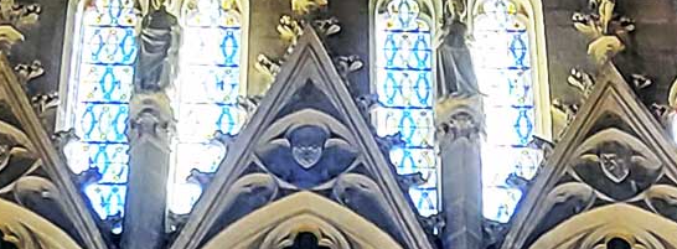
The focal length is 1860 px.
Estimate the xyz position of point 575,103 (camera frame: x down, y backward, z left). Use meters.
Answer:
(-0.21, -18.27, -2.33)

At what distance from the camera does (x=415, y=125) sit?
59.7 ft

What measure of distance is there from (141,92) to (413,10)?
3.36m

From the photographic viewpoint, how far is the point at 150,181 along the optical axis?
16941 mm

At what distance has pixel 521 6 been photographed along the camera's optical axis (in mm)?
19411

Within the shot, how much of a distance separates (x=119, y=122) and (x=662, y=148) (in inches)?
205

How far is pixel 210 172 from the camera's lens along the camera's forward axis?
57.1 feet

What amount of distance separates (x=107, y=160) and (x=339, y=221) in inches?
96.8

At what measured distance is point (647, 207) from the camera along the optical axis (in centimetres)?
1709

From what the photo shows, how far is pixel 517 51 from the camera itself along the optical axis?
748 inches

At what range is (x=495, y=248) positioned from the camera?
16809 millimetres

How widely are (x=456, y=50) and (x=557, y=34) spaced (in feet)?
5.00

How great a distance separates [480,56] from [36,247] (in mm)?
5000

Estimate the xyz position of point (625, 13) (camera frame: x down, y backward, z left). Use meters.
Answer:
(-1.15, -19.15, -2.95)

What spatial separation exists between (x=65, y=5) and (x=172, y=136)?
234 cm

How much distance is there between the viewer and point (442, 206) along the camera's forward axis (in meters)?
17.1

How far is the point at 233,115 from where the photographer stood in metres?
18.1

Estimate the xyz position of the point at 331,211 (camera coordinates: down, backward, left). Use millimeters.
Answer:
(787, -16884, 62)
